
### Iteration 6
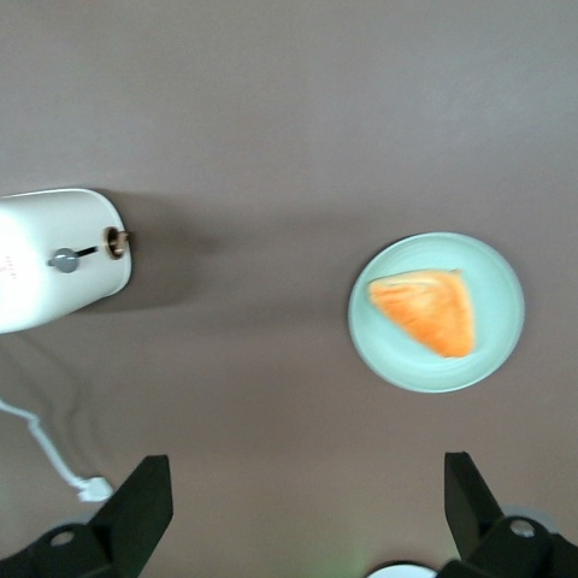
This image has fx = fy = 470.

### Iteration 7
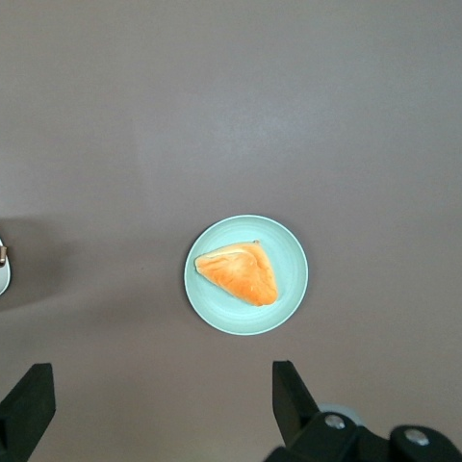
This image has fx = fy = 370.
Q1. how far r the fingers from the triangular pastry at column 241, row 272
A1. 42.6 cm away.

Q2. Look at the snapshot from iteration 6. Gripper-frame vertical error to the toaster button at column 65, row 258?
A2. About 4.7 cm up.

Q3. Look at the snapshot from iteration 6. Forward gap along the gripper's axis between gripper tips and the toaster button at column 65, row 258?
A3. 29.5 cm.

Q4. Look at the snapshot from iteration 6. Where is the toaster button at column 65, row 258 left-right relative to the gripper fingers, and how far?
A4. That's 25.7 cm left.

